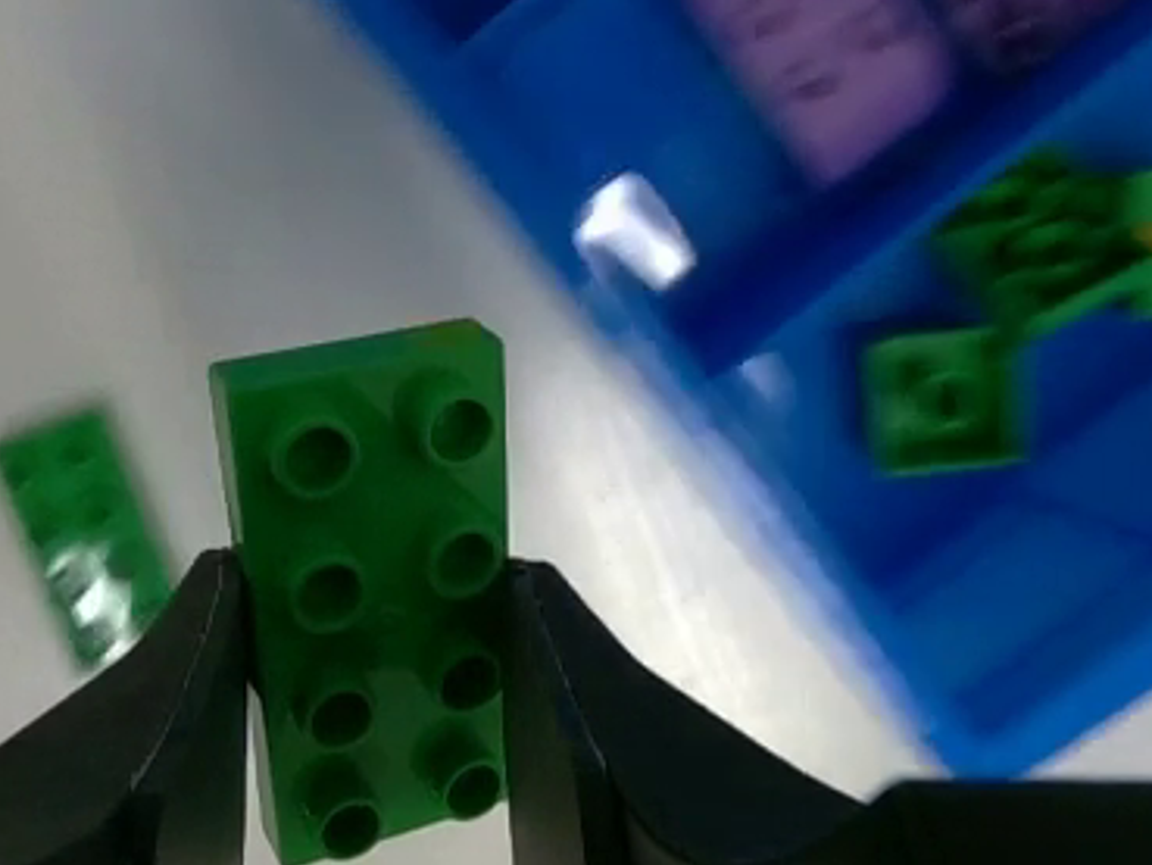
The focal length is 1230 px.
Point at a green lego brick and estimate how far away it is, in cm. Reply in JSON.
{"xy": [357, 469], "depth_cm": 12.4}
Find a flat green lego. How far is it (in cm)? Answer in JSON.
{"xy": [82, 532], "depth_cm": 31.1}
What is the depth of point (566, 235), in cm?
21.3
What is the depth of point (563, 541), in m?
0.309
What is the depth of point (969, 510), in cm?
29.8
